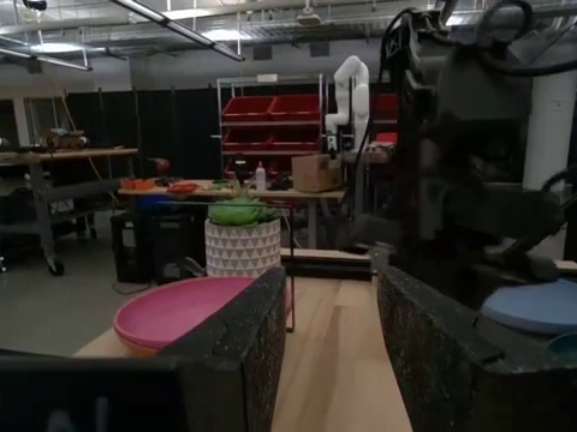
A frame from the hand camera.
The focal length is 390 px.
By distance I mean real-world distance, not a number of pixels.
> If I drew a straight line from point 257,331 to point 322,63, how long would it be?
~5.44m
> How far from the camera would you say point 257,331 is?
~0.07m
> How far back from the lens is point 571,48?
~4.76m
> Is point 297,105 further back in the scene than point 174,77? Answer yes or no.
no
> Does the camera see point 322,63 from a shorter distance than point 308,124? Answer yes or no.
no
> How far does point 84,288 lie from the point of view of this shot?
~3.14m
